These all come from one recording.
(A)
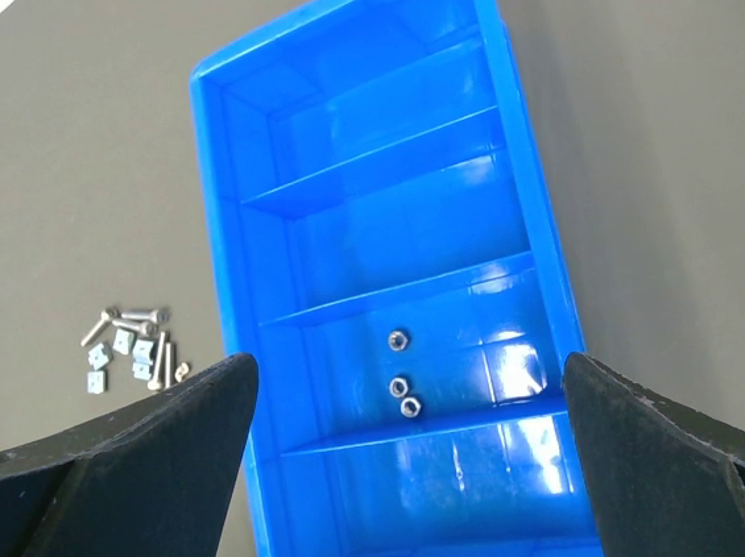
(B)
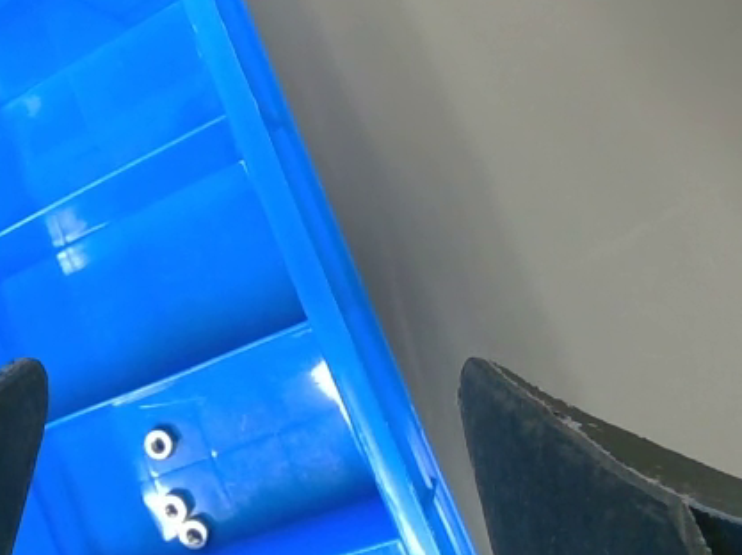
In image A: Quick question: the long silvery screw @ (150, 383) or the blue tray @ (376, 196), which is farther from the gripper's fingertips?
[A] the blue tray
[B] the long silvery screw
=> B
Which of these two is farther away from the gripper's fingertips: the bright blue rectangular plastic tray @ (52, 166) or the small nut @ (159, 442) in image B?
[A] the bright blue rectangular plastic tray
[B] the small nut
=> A
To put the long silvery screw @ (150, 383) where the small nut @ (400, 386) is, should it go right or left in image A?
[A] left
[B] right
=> B
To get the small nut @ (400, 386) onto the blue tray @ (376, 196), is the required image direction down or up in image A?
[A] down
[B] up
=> B
